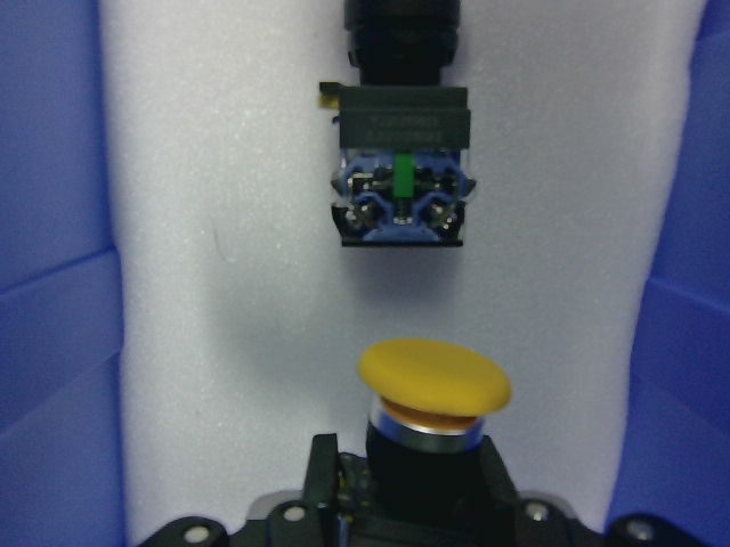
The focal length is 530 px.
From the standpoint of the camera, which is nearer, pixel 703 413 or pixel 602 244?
pixel 703 413

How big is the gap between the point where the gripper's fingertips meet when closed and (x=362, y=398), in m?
0.028

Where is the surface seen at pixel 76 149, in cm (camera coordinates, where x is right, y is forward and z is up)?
(-7.8, 14.2, 3.4)

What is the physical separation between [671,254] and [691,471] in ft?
0.207

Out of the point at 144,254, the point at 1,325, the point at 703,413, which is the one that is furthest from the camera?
the point at 144,254

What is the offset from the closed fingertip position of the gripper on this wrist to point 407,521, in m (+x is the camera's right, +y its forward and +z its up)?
(-0.003, -0.039, 0.001)

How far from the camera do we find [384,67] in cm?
13.0

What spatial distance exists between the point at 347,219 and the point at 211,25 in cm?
7.0

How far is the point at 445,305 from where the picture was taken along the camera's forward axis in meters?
0.173

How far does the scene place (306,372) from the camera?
0.176 m

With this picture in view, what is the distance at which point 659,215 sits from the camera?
0.544ft

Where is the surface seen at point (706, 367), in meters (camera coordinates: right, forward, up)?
(0.092, 0.143, -0.025)

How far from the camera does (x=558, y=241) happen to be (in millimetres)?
168

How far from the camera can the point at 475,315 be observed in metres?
0.173

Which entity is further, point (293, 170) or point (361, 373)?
point (293, 170)

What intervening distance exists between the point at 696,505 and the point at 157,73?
0.643 ft

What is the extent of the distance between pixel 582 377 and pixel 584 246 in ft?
0.148

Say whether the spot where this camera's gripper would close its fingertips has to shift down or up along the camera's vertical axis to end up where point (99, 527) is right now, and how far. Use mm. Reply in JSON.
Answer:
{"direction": "down", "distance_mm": 22}

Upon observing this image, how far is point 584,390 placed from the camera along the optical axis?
0.590 ft

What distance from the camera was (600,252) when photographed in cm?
16.9

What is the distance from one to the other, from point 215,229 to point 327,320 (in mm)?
46

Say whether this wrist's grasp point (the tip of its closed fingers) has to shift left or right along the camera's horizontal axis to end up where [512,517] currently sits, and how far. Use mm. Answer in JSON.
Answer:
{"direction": "right", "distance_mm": 17}

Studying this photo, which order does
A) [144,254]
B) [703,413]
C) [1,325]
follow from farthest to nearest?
[144,254] > [703,413] > [1,325]

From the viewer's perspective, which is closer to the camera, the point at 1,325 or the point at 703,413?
the point at 1,325

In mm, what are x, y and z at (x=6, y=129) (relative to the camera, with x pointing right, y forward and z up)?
(-78, 114, 32)

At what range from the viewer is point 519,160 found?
0.162 m

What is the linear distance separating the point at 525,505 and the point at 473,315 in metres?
0.069
